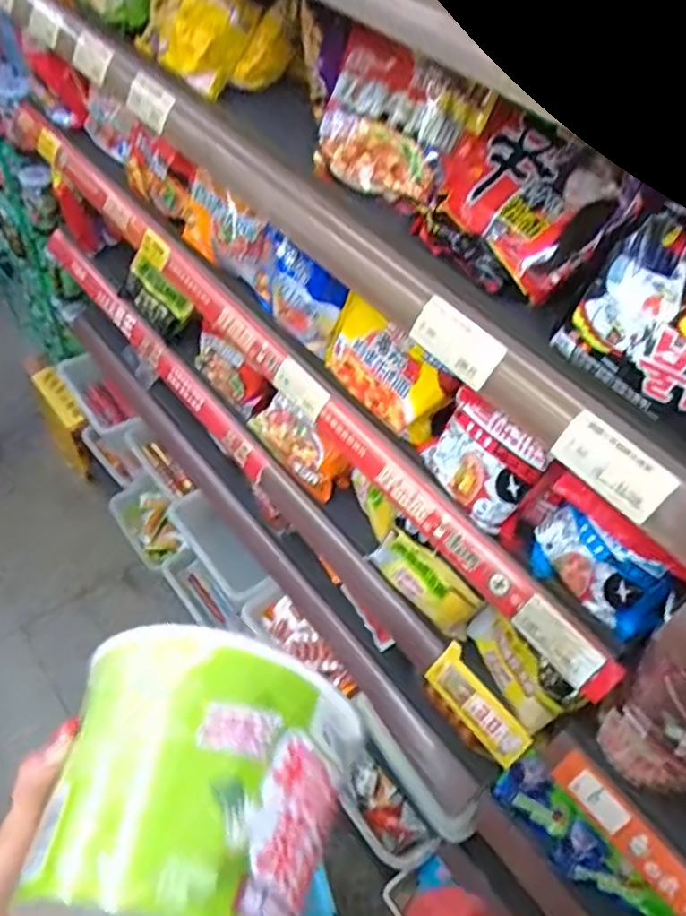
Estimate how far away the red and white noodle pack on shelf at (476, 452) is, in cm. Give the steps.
Edges: (441, 431), (526, 495)
Actual size: about 9.3 cm
Size in the image = sqrt((526 - 441)^2 + (495 - 431)^2) = 106 px
Focal length: about 670 px
Depth = focal length * actual size / size in the image = 670 * 9.3 / 106 = 58.8 cm
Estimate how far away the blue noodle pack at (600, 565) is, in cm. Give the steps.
Edges: (537, 524), (662, 620)
Actual size: about 13.2 cm
Size in the image = sqrt((662 - 537)^2 + (620 - 524)^2) = 158 px
Depth = focal length * actual size / size in the image = 670 * 13.2 / 158 = 56.0 cm
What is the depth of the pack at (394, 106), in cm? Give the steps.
Edges: (343, 51), (486, 123)
Actual size: about 13.8 cm
Size in the image = sqrt((486 - 343)^2 + (123 - 51)^2) = 160 px
Depth = focal length * actual size / size in the image = 670 * 13.8 / 160 = 57.8 cm
